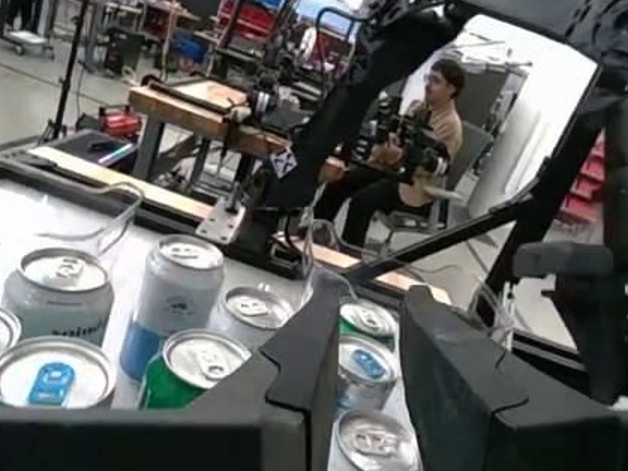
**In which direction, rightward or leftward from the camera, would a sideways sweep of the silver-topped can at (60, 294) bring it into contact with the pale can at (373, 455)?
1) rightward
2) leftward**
1)

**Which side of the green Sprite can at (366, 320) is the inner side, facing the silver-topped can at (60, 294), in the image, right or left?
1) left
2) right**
1)

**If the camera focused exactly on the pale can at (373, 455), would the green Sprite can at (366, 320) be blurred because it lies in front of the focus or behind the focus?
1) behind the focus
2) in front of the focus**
1)

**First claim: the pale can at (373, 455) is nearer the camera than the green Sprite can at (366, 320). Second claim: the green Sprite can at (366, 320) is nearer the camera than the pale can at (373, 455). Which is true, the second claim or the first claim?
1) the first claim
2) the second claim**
1)

